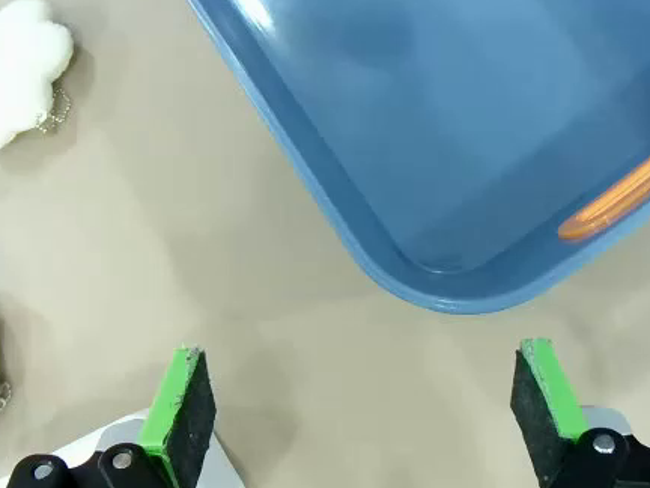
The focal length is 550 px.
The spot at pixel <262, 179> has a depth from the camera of 25.7 cm.
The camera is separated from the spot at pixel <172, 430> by 10.7 cm.
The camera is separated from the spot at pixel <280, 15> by 25.6 cm.
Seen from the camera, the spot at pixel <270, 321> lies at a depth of 25.2 cm.
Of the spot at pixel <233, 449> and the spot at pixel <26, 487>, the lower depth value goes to the spot at pixel <26, 487>.
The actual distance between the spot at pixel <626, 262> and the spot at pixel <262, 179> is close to 17.6 cm.
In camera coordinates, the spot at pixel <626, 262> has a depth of 22.5 cm.
